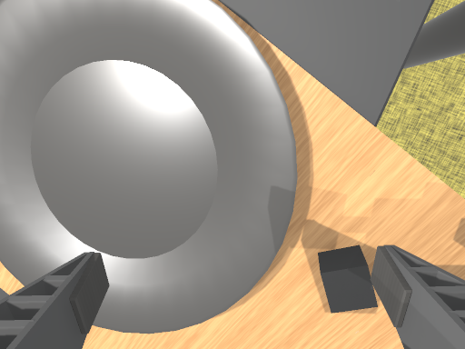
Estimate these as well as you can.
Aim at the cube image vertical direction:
down
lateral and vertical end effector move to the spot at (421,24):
right 11.3 cm and up 6.9 cm
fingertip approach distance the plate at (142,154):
14.1 cm
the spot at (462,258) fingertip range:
19.2 cm
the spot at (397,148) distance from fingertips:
15.6 cm
